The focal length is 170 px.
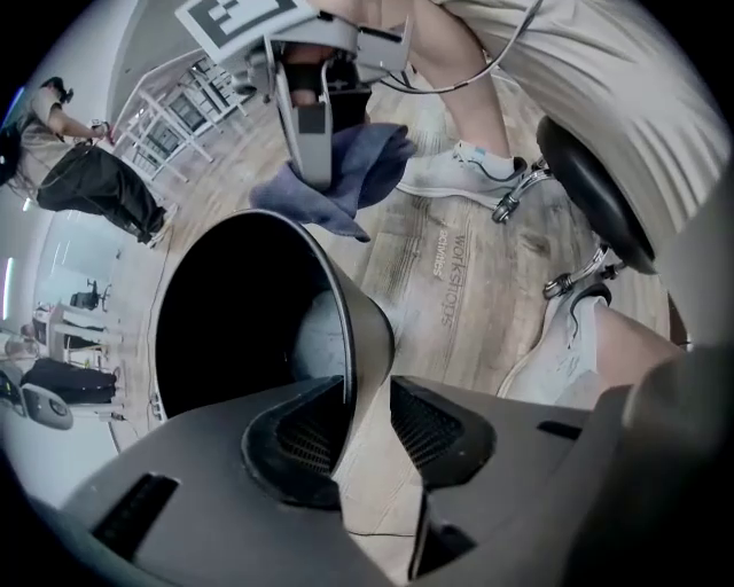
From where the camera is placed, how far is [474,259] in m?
0.31

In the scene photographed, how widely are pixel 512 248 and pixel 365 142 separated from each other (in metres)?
0.36

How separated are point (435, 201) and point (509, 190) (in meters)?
0.17

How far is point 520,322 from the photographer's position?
0.26 m

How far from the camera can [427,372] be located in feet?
0.92

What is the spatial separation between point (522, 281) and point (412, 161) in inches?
14.56

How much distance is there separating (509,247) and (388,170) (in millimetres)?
316

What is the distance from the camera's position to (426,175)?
0.34 metres

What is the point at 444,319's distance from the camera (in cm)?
29.8

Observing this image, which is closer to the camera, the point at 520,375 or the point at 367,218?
the point at 520,375

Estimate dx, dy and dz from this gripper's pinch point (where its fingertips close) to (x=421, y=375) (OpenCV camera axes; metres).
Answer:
(0.084, 0.093, 0.170)

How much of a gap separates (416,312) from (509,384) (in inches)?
8.26

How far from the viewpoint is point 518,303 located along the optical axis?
10.75 inches

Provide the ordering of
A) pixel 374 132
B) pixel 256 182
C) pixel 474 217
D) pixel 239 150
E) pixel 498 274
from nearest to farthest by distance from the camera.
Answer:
pixel 374 132 → pixel 498 274 → pixel 474 217 → pixel 256 182 → pixel 239 150

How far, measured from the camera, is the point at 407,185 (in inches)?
14.66

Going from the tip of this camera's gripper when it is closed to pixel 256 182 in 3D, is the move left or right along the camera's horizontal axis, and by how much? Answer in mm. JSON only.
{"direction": "left", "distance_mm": 445}

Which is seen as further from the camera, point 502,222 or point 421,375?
point 502,222

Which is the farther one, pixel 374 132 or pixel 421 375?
pixel 421 375

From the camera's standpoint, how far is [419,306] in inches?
12.36

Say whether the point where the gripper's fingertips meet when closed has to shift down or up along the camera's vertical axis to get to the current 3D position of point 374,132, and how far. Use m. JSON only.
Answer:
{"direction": "up", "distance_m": 0.201}

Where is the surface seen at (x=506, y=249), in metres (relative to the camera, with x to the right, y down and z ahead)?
(0.290, -0.090, 0.305)

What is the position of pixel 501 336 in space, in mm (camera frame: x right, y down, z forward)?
(243, 81, 267)

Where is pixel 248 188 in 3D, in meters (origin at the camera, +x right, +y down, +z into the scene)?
(-0.475, -0.409, 0.542)

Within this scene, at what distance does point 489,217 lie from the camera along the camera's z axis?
0.33m

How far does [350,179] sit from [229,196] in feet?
2.53

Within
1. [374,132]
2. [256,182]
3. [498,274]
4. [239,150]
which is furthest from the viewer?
[239,150]

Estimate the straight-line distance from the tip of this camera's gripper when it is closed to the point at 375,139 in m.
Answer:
0.19
